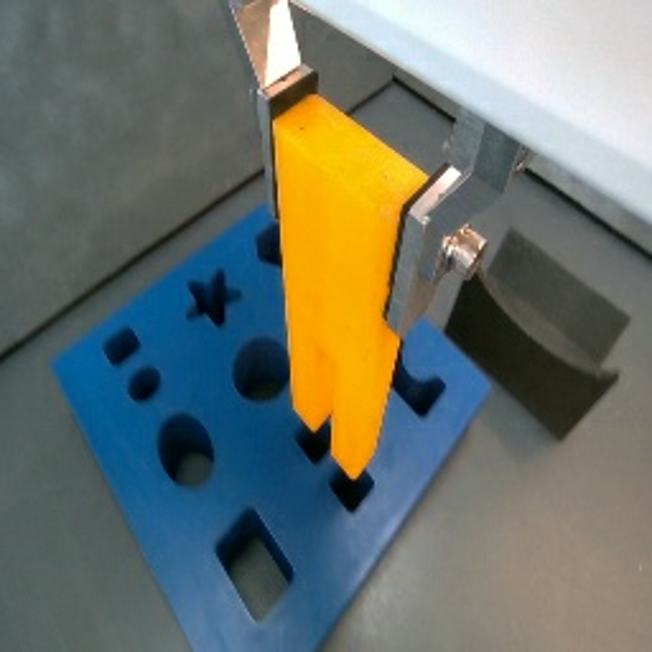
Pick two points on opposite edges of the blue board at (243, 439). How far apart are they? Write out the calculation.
Real span ≈ 23.4 cm
Edges: (91, 333), (388, 540)
Apparent span = √((388 − 91)² + (540 − 333)²) = 362 px
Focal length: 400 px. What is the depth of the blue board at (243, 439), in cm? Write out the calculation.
Depth = focal length × real span / apparent span = 400 × 23.4 / 362 = 25.9 cm
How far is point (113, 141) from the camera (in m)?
0.368
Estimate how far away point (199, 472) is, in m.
0.294
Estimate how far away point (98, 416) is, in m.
0.262
